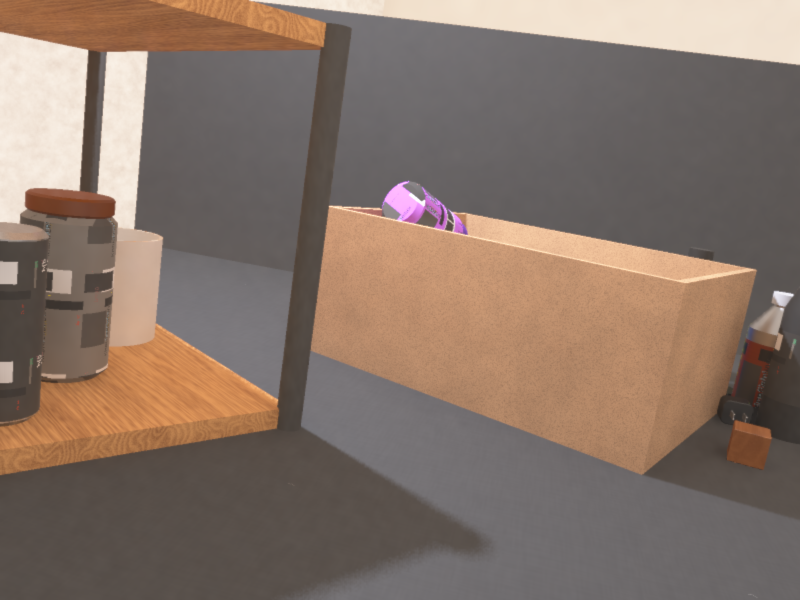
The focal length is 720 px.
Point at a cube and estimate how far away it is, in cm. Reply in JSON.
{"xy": [749, 445], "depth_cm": 68.0}
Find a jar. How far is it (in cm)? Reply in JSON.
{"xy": [75, 280], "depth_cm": 56.6}
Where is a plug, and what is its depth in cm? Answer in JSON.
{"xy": [734, 410], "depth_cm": 80.1}
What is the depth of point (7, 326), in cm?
47.5
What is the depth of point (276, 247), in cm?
151.9
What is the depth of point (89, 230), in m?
0.564
